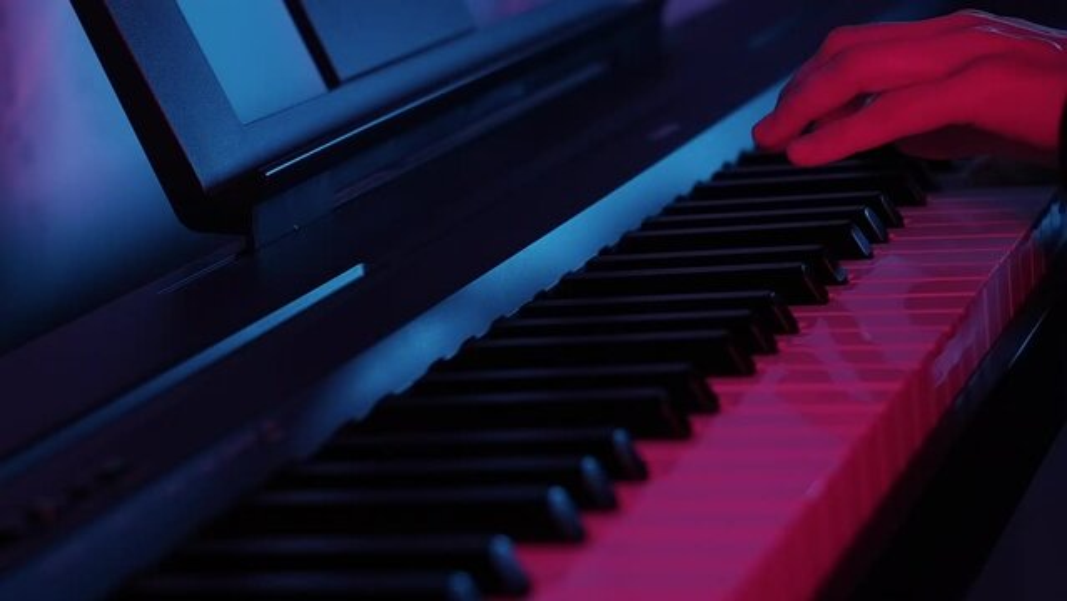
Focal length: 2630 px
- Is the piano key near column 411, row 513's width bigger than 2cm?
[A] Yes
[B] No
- B
